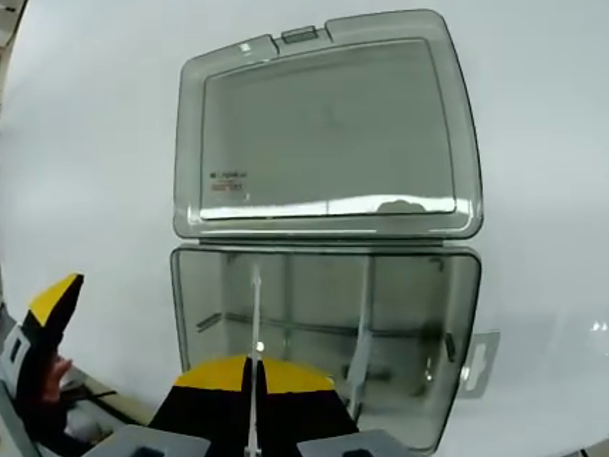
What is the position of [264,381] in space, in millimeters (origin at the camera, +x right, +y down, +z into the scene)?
(-12, 51, 90)

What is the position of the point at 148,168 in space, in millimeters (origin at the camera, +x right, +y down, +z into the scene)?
(-127, -50, 219)

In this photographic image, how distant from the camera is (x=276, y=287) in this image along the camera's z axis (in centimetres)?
19.1

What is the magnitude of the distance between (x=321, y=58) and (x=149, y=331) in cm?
25.6

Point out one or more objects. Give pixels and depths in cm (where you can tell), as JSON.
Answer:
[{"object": "open plastic box", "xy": [189, 304], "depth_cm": 17.0}, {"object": "clear divider", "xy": [256, 328]}]

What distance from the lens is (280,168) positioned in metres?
0.156

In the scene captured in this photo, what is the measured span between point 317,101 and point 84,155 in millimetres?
259

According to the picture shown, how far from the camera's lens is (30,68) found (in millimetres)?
308

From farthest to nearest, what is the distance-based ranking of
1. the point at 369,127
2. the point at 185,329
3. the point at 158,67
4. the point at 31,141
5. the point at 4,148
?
the point at 4,148, the point at 31,141, the point at 158,67, the point at 185,329, the point at 369,127

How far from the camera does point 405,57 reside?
0.432ft

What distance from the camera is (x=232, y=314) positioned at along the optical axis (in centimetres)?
20.3

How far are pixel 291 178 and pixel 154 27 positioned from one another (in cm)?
21.3

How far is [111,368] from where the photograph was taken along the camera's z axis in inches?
10.49

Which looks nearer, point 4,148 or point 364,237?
point 364,237

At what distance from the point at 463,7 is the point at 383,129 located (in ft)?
0.378

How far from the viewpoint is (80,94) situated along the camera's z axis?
0.249 metres

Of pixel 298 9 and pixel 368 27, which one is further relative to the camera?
pixel 298 9

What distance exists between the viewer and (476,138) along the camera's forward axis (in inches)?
4.58
